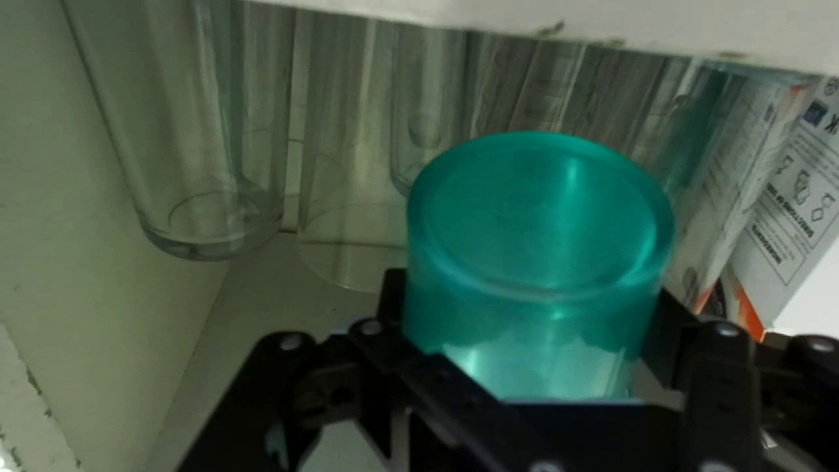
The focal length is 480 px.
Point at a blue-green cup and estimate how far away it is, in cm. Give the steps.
Position in the image: (540, 217)
Edges: (409, 260), (662, 271)
Size in pixels = √((662 − 409)² + (271 − 260)²) = 253 px
Physical size ≈ 6.7 cm
Distance from the camera = focal length × physical size / size in pixels = 480 × 6.7 / 253 = 12.7 cm
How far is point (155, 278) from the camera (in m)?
0.271
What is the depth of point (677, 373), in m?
0.126
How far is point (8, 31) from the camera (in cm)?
15.1
